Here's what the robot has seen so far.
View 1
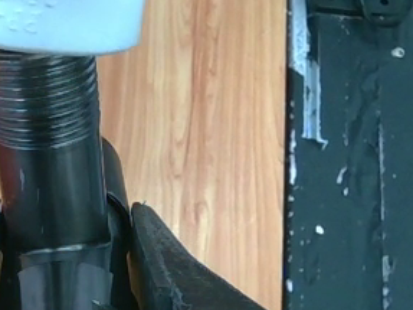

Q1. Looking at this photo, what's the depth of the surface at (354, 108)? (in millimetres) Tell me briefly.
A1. It's roughly 477 millimetres from the lens.

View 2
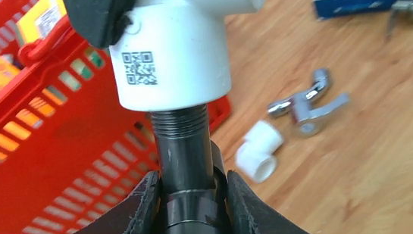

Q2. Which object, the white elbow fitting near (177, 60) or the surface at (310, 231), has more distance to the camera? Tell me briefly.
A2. The surface at (310, 231) is more distant.

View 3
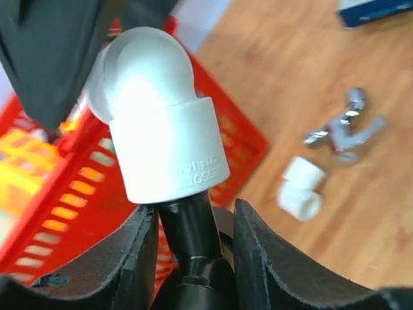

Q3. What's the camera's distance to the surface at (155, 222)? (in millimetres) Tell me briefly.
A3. The depth is 127 millimetres.

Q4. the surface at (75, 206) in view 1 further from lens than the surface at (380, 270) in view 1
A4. No.

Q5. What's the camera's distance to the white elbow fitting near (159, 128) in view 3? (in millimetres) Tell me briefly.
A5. Looks like 117 millimetres.

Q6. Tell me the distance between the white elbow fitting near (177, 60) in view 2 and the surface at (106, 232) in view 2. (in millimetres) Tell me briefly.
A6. That's roughly 50 millimetres.

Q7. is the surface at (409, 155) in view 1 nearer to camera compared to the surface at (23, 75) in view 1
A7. No.

